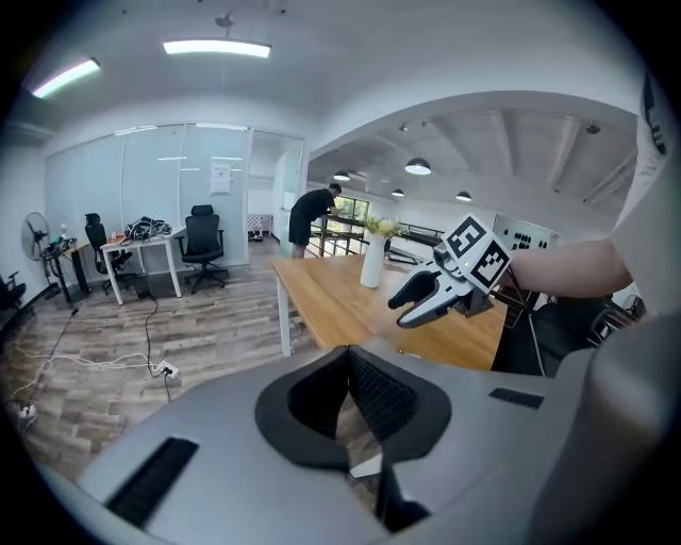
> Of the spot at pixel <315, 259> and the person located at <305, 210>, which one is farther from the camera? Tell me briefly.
The farther one is the person located at <305, 210>.
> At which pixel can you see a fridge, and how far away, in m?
The camera can't see the fridge from here.
